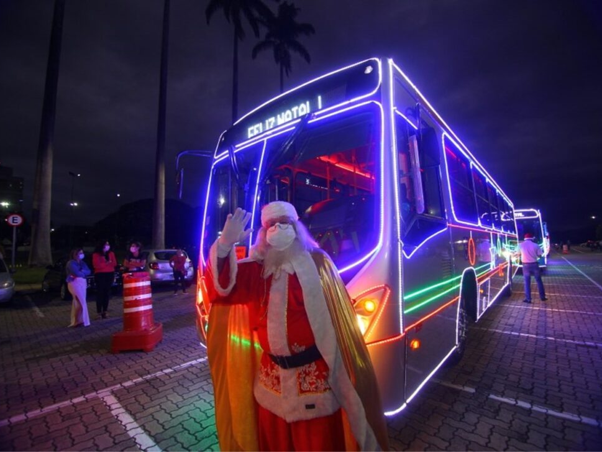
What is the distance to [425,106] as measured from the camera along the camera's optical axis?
3.62 meters

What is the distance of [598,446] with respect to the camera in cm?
269

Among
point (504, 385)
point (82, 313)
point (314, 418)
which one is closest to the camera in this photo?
point (314, 418)

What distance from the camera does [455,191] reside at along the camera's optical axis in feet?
14.3

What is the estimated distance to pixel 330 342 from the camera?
1751 mm

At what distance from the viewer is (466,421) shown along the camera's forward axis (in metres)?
3.08

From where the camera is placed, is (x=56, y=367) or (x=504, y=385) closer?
(x=504, y=385)

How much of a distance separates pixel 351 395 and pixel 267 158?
248cm

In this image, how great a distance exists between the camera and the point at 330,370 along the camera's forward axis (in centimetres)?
176

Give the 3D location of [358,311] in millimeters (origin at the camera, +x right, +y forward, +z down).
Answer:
(431, 2355, 645)

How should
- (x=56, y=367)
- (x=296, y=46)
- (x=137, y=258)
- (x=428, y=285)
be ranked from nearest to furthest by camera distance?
(x=428, y=285), (x=56, y=367), (x=137, y=258), (x=296, y=46)

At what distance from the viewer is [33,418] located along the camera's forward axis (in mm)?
3323

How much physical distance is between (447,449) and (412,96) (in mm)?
3280

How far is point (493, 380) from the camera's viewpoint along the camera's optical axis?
13.0 feet

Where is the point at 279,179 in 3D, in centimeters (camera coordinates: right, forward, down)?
(-25, 370, -55)

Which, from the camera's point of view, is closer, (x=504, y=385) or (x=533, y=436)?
(x=533, y=436)

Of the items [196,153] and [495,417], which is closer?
[495,417]

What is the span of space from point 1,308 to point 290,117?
11.4 meters

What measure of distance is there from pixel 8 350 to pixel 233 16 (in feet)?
91.2

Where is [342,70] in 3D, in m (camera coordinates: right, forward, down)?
(0.40, 3.01, -1.50)

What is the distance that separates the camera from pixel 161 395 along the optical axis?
3759 millimetres

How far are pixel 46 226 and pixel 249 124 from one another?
18.1m

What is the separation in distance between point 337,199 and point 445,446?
2.41 metres
